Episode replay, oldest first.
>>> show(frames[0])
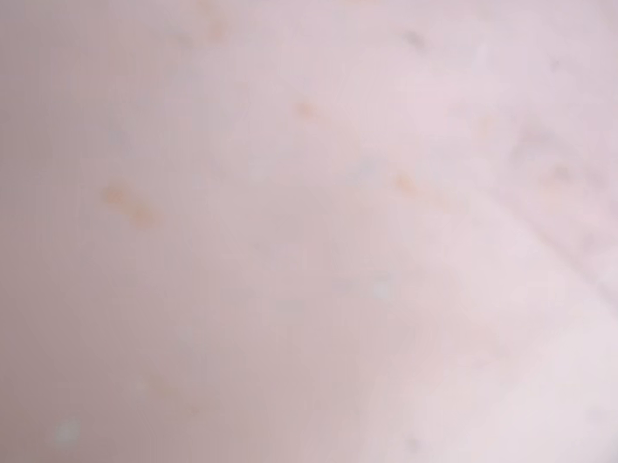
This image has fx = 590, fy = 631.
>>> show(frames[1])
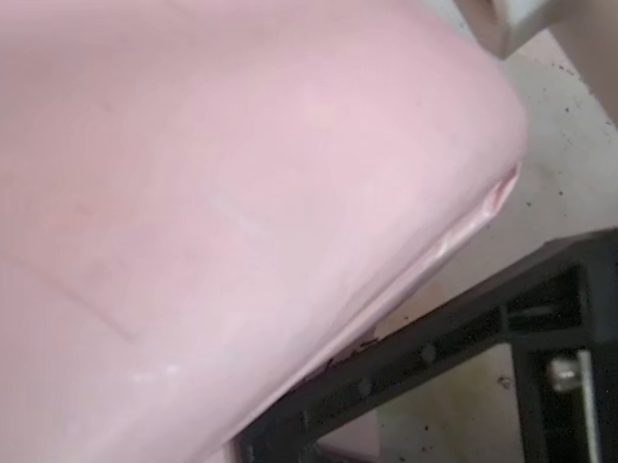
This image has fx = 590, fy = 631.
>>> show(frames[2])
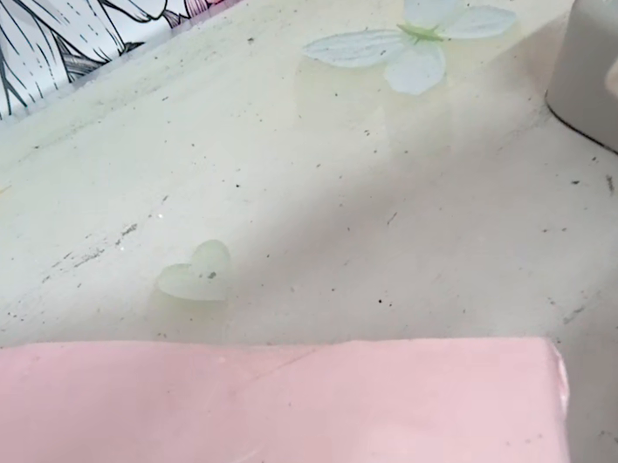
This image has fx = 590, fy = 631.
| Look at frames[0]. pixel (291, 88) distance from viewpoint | 4.7 cm |
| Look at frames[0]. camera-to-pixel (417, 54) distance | 5.2 cm |
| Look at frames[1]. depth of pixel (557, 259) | 9.4 cm |
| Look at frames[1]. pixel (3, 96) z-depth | 6.7 cm |
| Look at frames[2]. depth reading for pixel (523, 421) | 11.4 cm |
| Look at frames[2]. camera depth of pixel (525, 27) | 34.0 cm |
